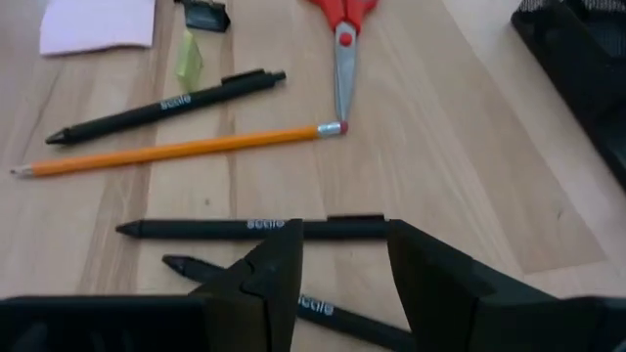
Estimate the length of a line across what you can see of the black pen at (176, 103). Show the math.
Physical span: about 14.5 cm
Opposite edges: (46, 142), (283, 72)
Apparent span = sqrt((283 - 46)^2 + (142 - 72)^2) = 247 px
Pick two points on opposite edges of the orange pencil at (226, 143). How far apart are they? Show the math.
Physical span: about 18.8 cm
Opposite edges: (11, 172), (346, 128)
Apparent span = sqrt((346 - 11)^2 + (172 - 128)^2) = 338 px
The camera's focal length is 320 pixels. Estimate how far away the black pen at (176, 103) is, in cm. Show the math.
Distance from the camera = focal length * physical span / apparent span = 320 * 14.5 / 247 = 18.8 cm
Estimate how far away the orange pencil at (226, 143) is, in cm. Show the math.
Distance from the camera = focal length * physical span / apparent span = 320 * 18.8 / 338 = 17.8 cm
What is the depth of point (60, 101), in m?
0.202
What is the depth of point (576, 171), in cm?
18.9
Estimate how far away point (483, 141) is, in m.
0.198
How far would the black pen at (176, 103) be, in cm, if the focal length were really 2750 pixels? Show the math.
Distance from the camera = focal length * physical span / apparent span = 2750 * 14.5 / 247 = 161.4 cm
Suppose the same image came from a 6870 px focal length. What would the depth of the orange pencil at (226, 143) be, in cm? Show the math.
Distance from the camera = focal length * physical span / apparent span = 6870 * 18.8 / 338 = 382.1 cm
